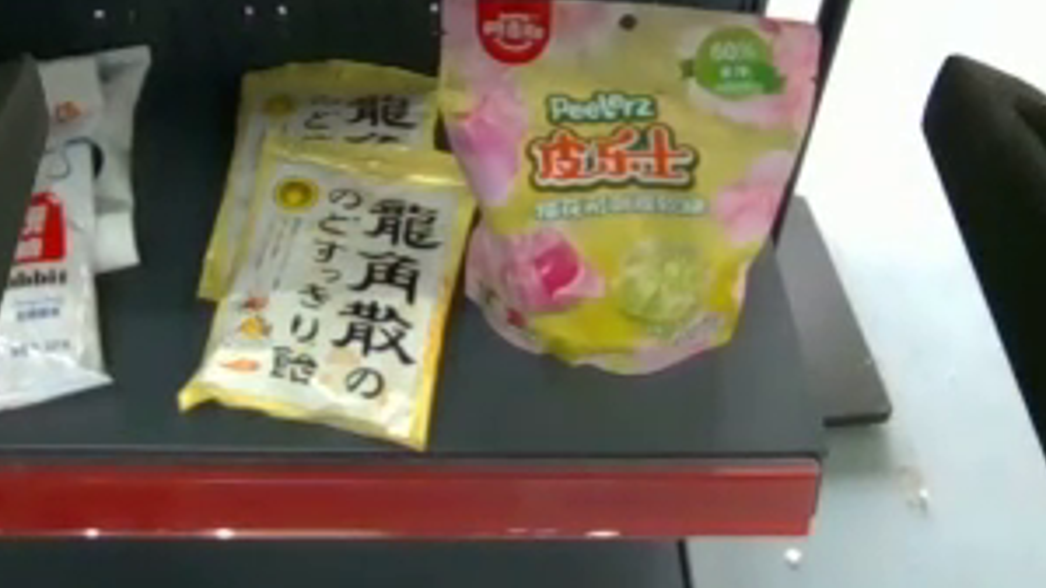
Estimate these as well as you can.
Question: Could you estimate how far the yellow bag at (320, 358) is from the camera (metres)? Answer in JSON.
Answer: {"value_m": 0.600}

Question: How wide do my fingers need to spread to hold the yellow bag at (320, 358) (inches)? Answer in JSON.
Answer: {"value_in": 4.7}

